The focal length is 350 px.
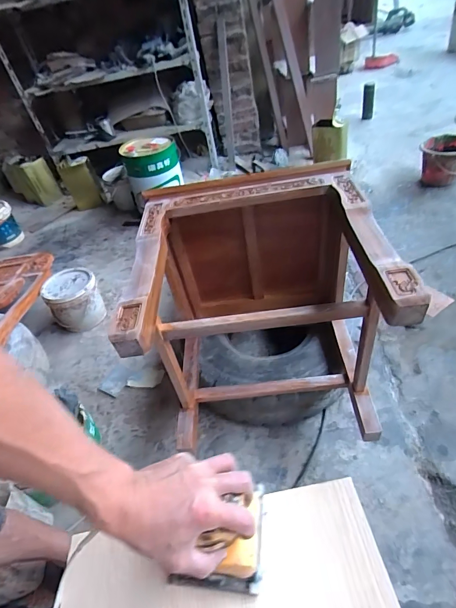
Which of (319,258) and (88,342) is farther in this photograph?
(88,342)

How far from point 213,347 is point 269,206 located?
398 millimetres

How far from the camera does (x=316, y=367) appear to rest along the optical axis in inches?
33.81

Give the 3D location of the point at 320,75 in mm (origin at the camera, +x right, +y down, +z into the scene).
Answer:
(460, -1134, 1738)

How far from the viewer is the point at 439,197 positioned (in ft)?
4.845

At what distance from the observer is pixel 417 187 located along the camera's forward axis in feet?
5.057

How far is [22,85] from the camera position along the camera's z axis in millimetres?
1855

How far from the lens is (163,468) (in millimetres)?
362

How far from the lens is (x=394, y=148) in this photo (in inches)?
73.61

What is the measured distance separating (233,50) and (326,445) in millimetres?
1844

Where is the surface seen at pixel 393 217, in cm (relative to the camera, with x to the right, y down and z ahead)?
(70.2, -36.7, 149.1)

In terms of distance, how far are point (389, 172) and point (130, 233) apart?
1.283 meters

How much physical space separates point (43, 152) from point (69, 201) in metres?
0.388

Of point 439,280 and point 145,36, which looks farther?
point 145,36

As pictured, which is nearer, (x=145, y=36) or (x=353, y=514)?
(x=353, y=514)

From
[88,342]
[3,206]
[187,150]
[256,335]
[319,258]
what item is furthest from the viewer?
[187,150]

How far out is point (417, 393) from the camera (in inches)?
37.05

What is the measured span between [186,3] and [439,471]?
6.855 feet

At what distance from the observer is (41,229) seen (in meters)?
1.904

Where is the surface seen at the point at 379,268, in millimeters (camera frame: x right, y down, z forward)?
(211, -50, 489)

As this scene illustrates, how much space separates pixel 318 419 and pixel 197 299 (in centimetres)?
45.5

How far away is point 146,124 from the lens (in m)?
1.970

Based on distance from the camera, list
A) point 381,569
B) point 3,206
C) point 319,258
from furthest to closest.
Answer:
point 3,206, point 319,258, point 381,569
